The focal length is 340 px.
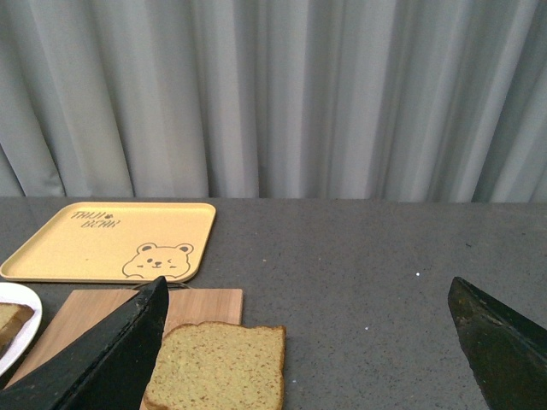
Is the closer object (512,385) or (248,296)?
(512,385)

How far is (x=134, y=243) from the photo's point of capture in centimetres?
59.7

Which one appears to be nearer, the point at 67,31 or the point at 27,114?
the point at 67,31

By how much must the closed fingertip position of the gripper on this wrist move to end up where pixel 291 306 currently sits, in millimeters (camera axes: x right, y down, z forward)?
(16, 111, 368)

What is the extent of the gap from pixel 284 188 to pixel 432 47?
38.8 cm

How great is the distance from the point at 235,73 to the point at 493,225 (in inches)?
22.17

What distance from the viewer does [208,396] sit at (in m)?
0.332

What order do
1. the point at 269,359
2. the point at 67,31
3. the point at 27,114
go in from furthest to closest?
the point at 27,114 → the point at 67,31 → the point at 269,359

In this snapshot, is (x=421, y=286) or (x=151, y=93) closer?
(x=421, y=286)

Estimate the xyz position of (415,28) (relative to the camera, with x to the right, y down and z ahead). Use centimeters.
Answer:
(25.2, -32.1, 59.9)

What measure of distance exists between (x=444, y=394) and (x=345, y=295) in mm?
166

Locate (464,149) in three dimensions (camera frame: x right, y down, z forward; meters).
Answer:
(0.390, -0.123, 0.691)

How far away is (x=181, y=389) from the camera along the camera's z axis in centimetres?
33.9

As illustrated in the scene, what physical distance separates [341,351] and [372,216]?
0.337 metres

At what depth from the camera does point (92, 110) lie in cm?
63.2

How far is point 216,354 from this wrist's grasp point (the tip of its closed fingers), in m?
0.313

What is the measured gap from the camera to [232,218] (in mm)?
677

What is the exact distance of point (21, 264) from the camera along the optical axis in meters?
0.549

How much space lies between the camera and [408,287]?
0.499 m

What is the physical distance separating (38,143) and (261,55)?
0.481 meters

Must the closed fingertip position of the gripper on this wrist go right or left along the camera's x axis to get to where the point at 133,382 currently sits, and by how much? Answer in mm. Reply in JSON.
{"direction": "left", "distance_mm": 41}

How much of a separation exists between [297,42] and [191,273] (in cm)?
43.4

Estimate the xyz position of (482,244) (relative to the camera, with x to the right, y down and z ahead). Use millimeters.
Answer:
(365, 62, 592)

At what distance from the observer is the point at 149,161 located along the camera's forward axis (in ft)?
2.302

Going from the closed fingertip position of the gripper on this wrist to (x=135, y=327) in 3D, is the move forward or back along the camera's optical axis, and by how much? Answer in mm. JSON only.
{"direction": "back", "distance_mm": 22}

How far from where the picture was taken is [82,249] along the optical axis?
581 mm

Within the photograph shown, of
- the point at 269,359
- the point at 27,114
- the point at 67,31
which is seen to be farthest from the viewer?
the point at 27,114
